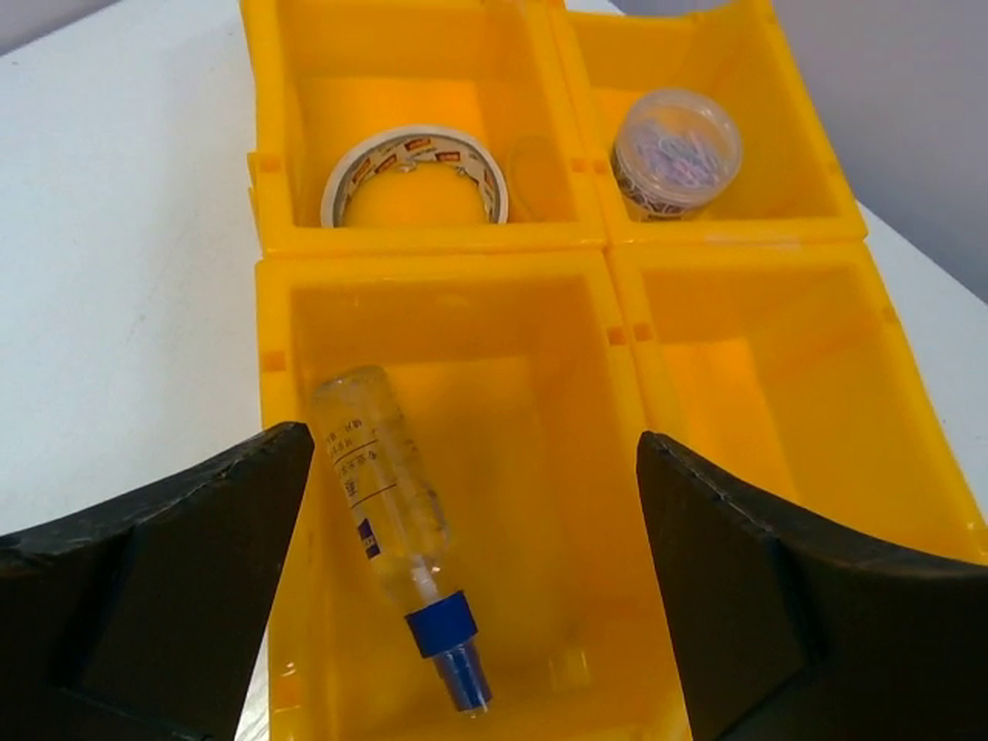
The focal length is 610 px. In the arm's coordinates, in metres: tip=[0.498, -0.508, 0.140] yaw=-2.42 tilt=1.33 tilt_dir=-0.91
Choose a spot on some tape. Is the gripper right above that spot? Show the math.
Tape: pixel (403, 147)
Where the gripper would land: (429, 511)
Gap right in the image ≈ -0.021 m
Gap up in the image ≈ 0.176 m
Image right, in the arm's axes = (cos(yaw), sin(yaw)) = (cos(-2.42), sin(-2.42)) = (-0.751, -0.661)
Image up, in the arm's axes = (-sin(yaw), cos(yaw)) = (0.661, -0.751)
Move = gap right × image right + gap up × image up = -0.021 × (-0.751, -0.661) + 0.176 × (0.661, -0.751) = (0.132, -0.118) m
Goal = tip + move = (0.498, -0.508) + (0.132, -0.118) = (0.630, -0.626) m
Distance to move = √(0.132² + (-0.118)²) = 0.177 m
Lined up (within 0.02 m)? 0.177 ≥ 0.02, so no
